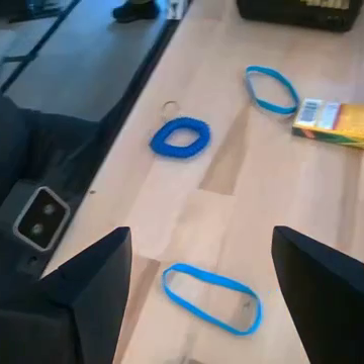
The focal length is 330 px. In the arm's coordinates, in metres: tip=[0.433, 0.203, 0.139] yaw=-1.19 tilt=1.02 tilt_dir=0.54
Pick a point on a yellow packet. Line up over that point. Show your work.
Yellow packet: pixel (358, 123)
Going straight down, the gripper lands at: (244, 331)
Error right in the image ≈ 0.113 m
Error up in the image ≈ 0.151 m
Image right, in the arm's axes = (cos(yaw), sin(yaw)) = (cos(-1.19), sin(-1.19)) = (0.372, -0.928)
Image up, in the arm's axes = (-sin(yaw), cos(yaw)) = (0.928, 0.372)
Move = error right · image right + error up · image up = 0.113 · (0.372, -0.928) + 0.151 · (0.928, 0.372) = (0.182, -0.049) m
Target = tip + move = (0.433, 0.203) + (0.182, -0.049) = (0.615, 0.154) m
Distance to move = √(0.182² + (-0.049)²) = 0.188 m
Lined up already (within 0.02 m)? 0.188 ≥ 0.02, so no
